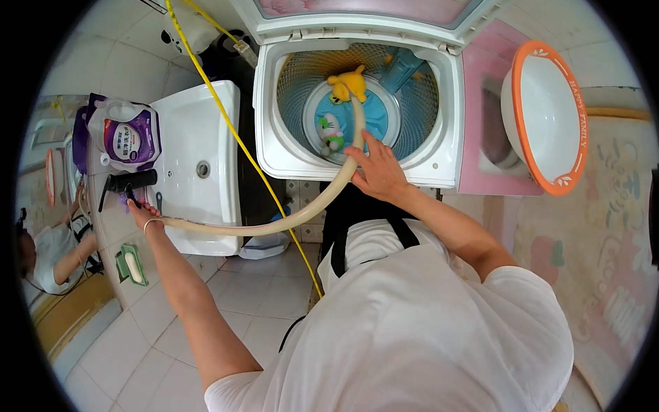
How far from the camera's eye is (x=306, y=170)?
46.1cm

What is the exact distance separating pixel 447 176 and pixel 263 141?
1.359 ft

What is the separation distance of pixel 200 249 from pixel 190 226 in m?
0.10

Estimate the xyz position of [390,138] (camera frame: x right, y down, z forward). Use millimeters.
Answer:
(271, -309, 905)

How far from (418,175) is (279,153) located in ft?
1.00

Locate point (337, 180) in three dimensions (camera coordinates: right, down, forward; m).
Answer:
(0.014, -0.049, 0.405)

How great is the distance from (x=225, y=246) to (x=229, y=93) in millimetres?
410

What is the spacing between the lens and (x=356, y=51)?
595 mm

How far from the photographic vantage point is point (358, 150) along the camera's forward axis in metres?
0.39

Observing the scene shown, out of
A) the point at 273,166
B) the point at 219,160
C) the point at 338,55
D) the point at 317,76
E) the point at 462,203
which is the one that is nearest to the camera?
the point at 273,166

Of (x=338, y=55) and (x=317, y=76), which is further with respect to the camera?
(x=317, y=76)

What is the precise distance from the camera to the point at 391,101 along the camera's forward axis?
2.792 ft

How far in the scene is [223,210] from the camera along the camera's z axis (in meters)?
0.52

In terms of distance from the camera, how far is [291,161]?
452 mm

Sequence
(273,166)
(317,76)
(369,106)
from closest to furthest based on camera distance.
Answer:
1. (273,166)
2. (317,76)
3. (369,106)

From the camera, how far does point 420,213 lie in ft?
1.22

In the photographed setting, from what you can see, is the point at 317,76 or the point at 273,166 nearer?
the point at 273,166

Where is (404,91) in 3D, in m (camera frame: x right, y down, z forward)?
(0.281, -0.449, 0.706)

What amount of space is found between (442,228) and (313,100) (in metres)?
0.79

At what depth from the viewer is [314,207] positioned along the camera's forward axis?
41.7cm

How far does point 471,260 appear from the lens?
314 mm

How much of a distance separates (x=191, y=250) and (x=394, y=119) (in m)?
0.94

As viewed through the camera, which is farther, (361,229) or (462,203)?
(462,203)
